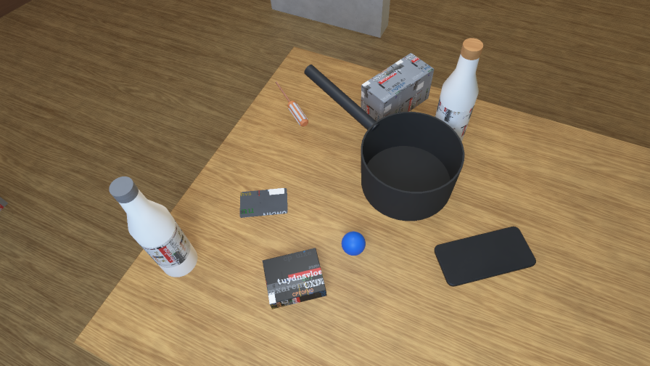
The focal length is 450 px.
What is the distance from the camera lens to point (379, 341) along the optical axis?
2.181 ft

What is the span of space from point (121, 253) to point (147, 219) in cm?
128.4

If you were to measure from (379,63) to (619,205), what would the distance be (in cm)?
163.4

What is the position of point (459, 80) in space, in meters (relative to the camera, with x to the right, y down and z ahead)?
(0.216, -0.165, 0.714)

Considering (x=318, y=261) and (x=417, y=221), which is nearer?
(x=318, y=261)

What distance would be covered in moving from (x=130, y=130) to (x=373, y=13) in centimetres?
132.0

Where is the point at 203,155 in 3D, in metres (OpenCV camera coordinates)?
(-0.542, -0.125, 1.987)

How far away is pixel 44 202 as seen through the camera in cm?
188.6

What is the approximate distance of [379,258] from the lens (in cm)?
73.7

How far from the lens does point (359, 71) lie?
981 mm

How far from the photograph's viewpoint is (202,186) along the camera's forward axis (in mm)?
832

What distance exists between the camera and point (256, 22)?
248.3cm

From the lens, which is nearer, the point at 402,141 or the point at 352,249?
the point at 352,249

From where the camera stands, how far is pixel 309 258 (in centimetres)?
71.4

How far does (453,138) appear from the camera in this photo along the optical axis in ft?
2.499

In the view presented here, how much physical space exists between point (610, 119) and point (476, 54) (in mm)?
1688

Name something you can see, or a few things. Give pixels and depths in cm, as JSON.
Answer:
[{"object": "phone", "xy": [484, 255], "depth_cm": 72.2}, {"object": "card", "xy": [263, 202], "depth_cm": 80.6}, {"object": "screwdriver", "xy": [295, 110], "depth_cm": 90.1}, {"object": "bottle", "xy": [154, 229], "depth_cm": 61.6}]

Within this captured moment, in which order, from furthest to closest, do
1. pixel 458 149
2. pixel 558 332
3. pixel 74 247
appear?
pixel 74 247, pixel 458 149, pixel 558 332
